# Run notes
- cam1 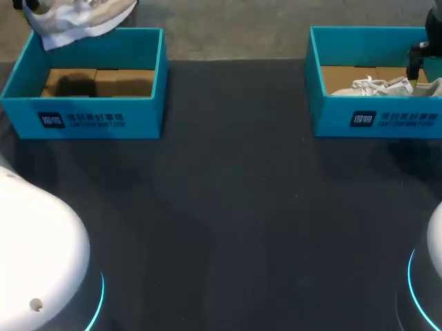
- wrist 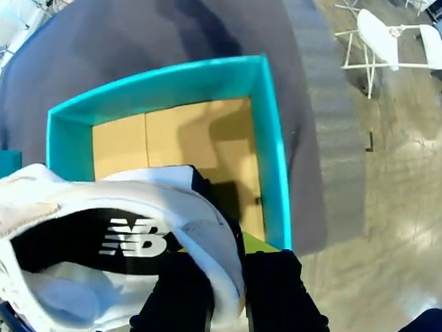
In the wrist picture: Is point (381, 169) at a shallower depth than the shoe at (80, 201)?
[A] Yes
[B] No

[B]

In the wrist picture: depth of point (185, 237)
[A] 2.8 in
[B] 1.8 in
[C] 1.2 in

[A]

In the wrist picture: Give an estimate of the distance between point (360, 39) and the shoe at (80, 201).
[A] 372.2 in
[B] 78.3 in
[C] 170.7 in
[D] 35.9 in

[B]

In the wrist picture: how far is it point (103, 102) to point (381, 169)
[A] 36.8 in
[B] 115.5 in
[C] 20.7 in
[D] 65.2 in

[D]

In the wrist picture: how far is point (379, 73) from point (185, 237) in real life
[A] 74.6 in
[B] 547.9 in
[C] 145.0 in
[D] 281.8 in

[A]

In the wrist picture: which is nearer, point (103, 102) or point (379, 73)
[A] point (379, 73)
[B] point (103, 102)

[B]

